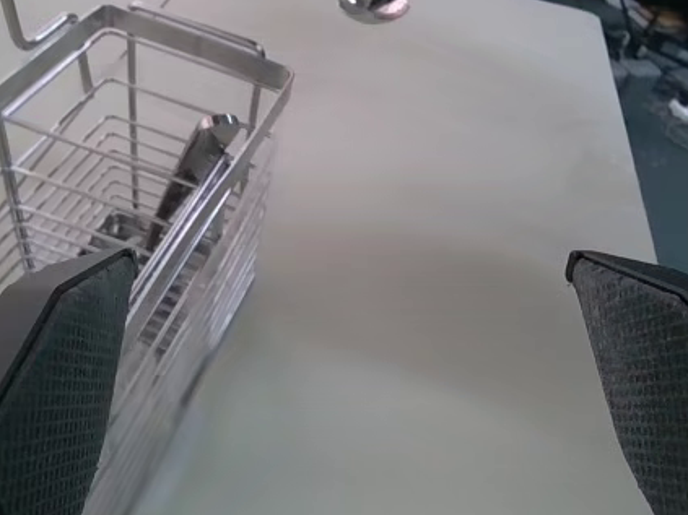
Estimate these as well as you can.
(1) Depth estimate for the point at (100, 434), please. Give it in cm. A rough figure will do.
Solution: approximately 8 cm
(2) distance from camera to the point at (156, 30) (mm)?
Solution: approximately 233 mm
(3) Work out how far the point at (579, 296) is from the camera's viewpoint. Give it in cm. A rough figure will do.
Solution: approximately 10 cm
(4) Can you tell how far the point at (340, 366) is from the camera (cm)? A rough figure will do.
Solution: approximately 31 cm
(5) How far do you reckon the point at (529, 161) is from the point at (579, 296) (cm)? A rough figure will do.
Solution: approximately 37 cm
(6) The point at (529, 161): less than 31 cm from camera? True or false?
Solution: false
